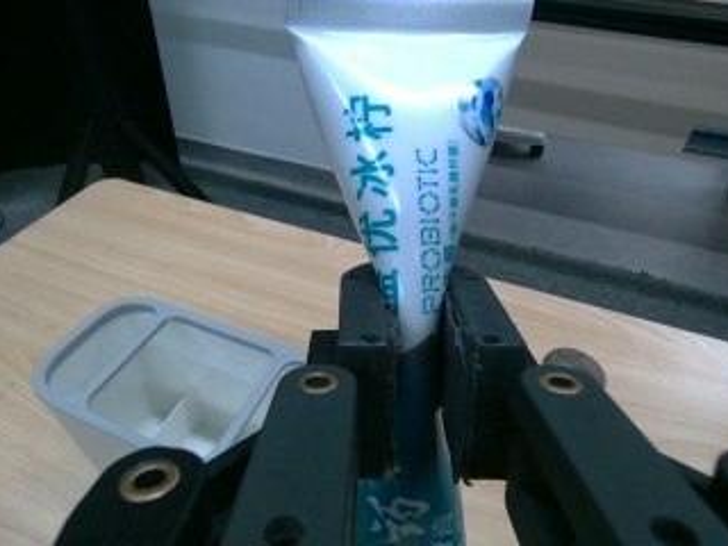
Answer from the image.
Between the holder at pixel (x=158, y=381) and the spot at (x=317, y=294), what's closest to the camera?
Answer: the holder at pixel (x=158, y=381)
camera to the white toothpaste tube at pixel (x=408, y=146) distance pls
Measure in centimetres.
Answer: around 8.1 centimetres
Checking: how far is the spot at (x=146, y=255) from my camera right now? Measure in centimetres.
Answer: around 48.6 centimetres
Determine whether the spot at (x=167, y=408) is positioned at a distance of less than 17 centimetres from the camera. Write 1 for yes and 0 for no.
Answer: 0
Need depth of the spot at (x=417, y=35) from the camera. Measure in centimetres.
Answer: around 7.7 centimetres
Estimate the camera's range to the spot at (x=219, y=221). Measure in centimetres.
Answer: around 53.2 centimetres
